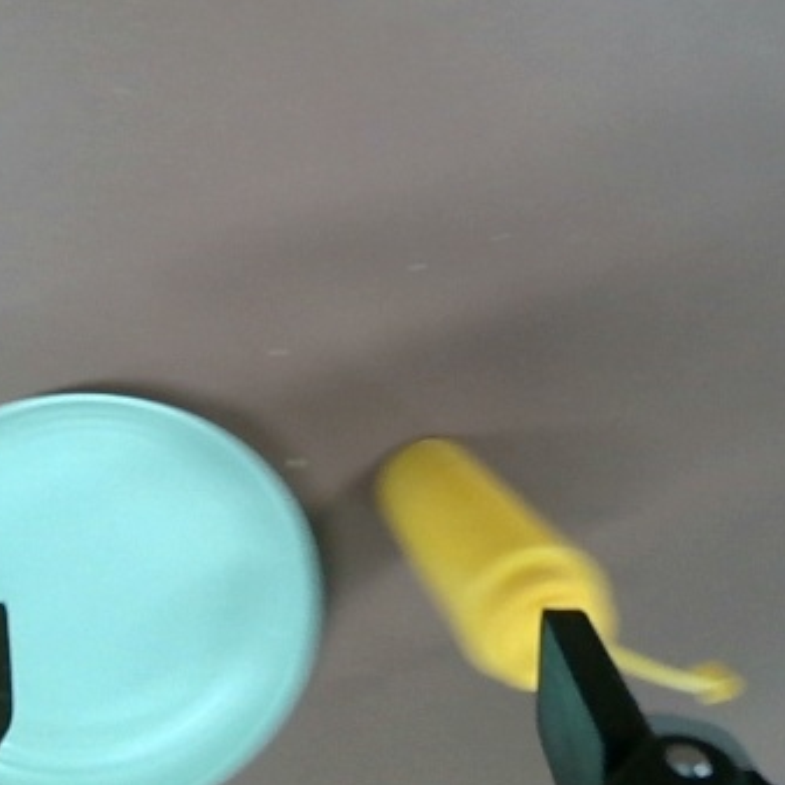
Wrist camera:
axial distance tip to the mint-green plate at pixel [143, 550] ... 23.5 cm.
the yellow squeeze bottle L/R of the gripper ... Right.
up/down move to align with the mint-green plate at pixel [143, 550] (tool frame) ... 8.1 cm down.
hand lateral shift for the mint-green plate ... 7.8 cm to the left.
